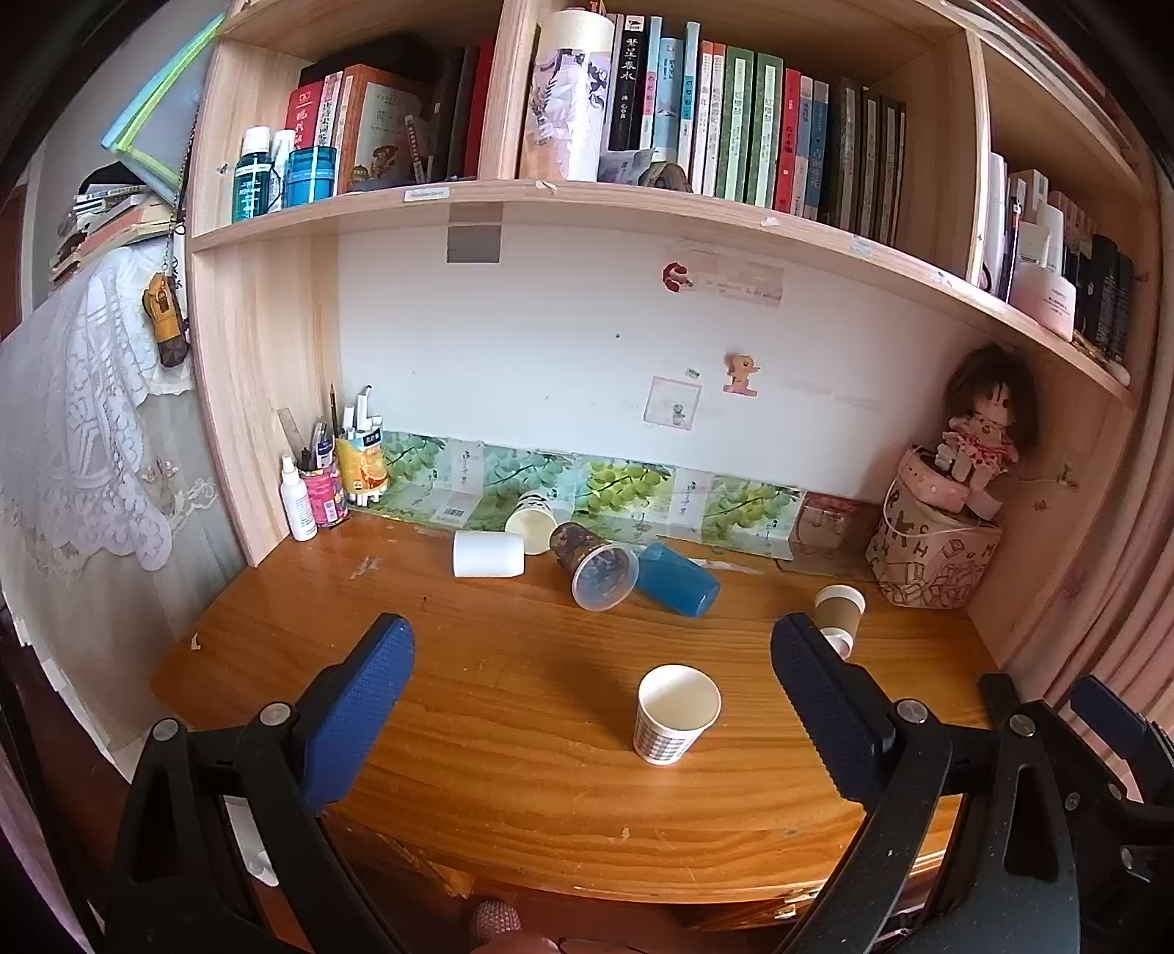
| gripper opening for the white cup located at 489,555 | 0.059 metres |
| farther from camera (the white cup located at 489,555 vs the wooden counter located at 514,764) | The white cup |
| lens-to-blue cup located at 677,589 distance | 0.541 metres |
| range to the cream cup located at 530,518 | 0.618 metres |
